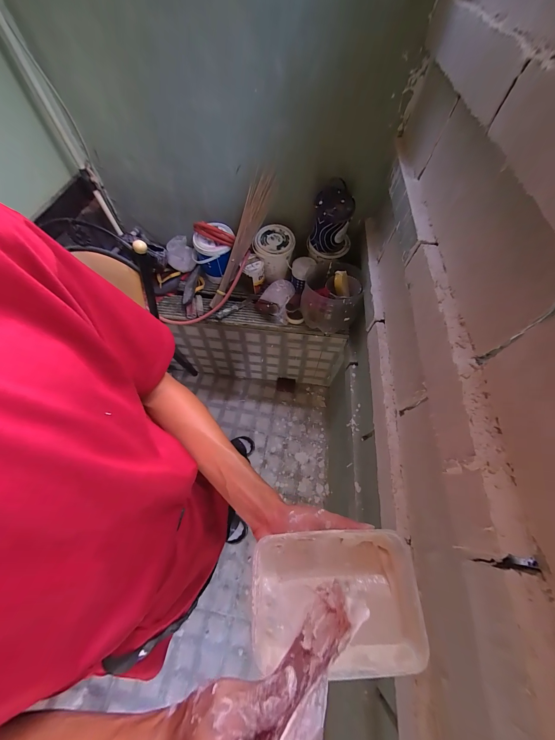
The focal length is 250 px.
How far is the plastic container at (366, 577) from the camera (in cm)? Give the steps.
Opposite edges: (251, 606), (422, 606)
Real span ~ 18.6 cm
Span in pixels = 422 - 251 = 171 px
Depth = focal length * real span / span in pixels = 250 * 18.6 / 171 = 27.2 cm
